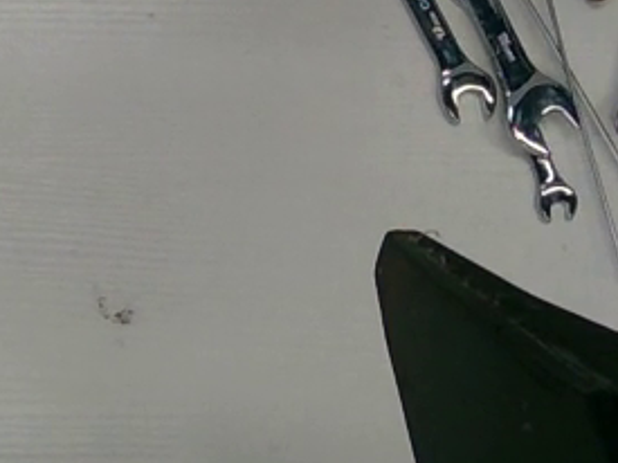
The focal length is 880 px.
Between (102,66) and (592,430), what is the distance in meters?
0.31

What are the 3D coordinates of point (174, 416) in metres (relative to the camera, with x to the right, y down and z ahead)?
(-0.058, 0.079, 0.379)

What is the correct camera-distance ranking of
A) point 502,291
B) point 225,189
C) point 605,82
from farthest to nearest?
point 605,82
point 225,189
point 502,291

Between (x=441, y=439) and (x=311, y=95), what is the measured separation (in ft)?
0.88

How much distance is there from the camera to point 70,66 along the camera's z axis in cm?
35.8

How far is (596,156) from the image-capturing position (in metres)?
0.41

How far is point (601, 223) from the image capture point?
16.14 inches

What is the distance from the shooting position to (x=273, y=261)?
0.38 m

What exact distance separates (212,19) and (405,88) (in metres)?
0.09

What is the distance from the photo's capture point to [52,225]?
0.36 meters

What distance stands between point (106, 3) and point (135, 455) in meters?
0.19

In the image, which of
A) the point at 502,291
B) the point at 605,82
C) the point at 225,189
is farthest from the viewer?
the point at 605,82

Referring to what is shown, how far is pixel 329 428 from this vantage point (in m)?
0.39

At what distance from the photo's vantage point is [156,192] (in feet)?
1.21

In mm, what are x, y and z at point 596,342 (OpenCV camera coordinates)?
(30, 11, 101)

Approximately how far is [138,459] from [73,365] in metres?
0.05

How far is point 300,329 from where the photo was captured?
0.39 meters

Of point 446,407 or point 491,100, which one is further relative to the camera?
point 491,100

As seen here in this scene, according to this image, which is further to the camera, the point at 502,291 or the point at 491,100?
the point at 491,100

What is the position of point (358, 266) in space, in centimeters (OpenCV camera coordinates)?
(2.0, 1.4, 39.0)

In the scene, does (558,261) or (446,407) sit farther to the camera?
(558,261)

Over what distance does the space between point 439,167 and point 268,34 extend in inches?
3.67

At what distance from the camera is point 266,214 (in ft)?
1.25
